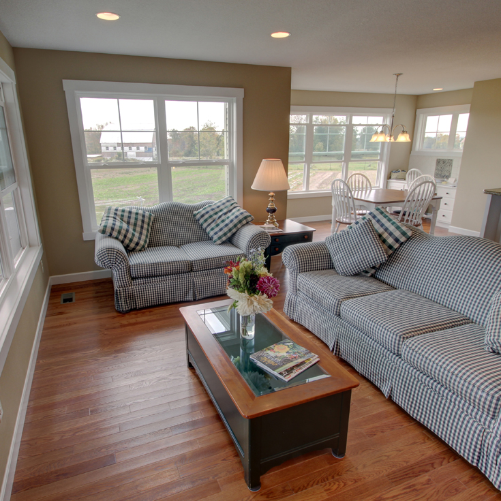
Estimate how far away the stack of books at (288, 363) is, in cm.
183.3
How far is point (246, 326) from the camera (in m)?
2.121
